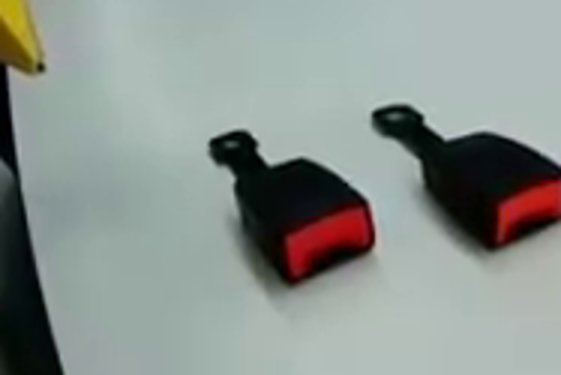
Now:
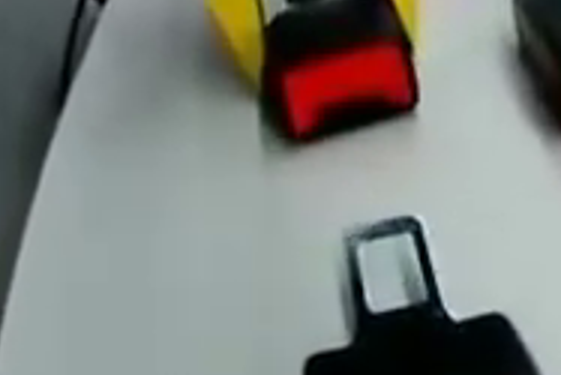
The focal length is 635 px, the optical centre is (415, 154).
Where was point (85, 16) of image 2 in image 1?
out of view
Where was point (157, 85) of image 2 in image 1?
[123, 247]
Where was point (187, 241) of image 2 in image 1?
[236, 373]
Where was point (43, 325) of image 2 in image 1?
out of view
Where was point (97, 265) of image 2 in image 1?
out of view
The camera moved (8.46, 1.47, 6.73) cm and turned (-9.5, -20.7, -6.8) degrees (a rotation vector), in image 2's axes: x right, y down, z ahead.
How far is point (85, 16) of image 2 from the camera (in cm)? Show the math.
Same point in image 1: out of view, so can't triangulate
Depth ~ 37.2 cm
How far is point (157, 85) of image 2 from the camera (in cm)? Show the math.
Same point in image 1: (123, 247)
Lens distortion: too large to triangulate
Depth ~ 27.9 cm
